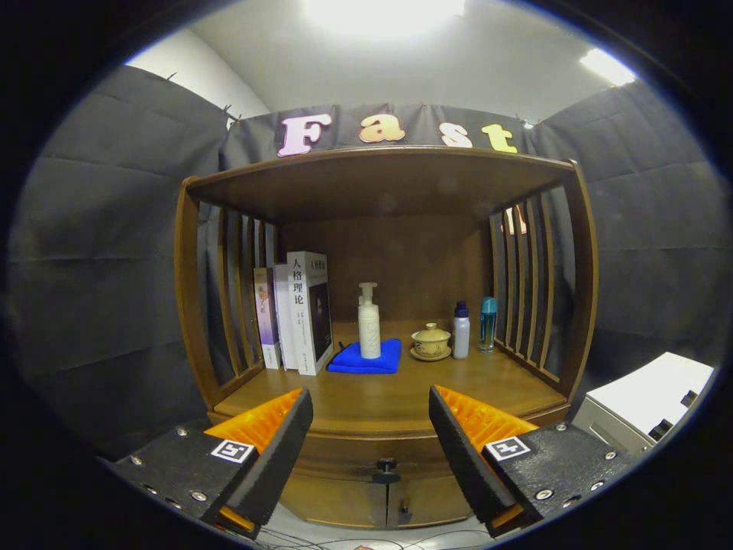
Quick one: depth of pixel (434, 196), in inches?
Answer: 16.5 in
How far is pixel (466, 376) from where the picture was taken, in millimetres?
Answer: 392 mm
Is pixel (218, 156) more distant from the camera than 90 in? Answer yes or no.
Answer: No
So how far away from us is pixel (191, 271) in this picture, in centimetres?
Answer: 27.8 cm
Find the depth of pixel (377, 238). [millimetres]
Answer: 597 mm
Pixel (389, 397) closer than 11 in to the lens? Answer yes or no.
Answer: No
